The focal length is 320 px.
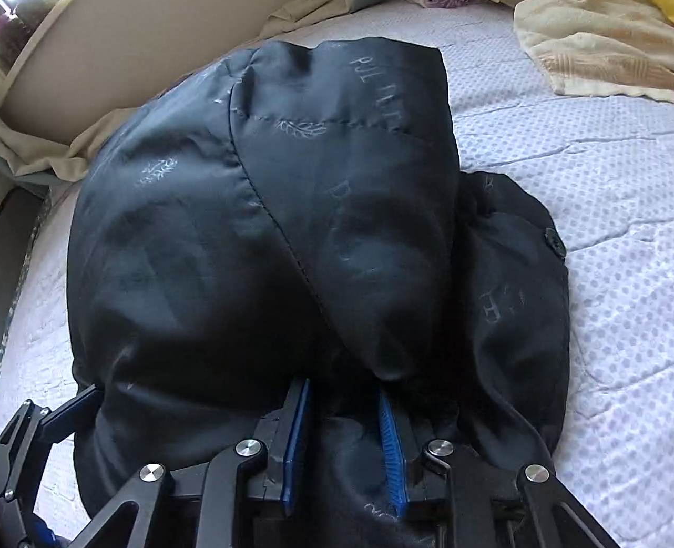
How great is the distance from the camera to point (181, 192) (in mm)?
119

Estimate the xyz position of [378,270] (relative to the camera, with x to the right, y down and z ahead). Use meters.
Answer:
(0.012, -0.001, 0.095)

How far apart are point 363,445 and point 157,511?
0.07 m

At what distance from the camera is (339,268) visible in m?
0.10

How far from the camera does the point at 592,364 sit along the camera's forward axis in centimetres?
10.5

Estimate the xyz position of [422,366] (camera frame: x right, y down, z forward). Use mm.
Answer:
(27, 29, 99)

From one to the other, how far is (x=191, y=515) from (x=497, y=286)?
11.7 centimetres

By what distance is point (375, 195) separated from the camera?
0.10m

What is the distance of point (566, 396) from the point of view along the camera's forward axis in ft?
0.31

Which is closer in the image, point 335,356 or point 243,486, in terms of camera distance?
point 243,486

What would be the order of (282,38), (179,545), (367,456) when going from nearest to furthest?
(179,545) < (367,456) < (282,38)

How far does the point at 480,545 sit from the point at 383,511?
3.4 centimetres

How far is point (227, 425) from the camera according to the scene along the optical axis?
10.8 centimetres

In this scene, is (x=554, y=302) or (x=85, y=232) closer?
(x=554, y=302)

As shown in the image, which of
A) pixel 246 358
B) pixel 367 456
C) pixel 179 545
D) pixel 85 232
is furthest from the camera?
pixel 85 232

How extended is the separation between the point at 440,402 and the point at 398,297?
41 millimetres

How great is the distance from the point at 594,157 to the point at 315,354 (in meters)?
0.21

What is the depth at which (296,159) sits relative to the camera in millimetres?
108

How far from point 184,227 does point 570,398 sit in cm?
17.1

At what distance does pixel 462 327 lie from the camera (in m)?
0.10

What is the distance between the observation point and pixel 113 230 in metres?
0.13

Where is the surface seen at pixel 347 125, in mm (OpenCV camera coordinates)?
(3, -53, 107)

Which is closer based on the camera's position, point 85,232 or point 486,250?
point 486,250
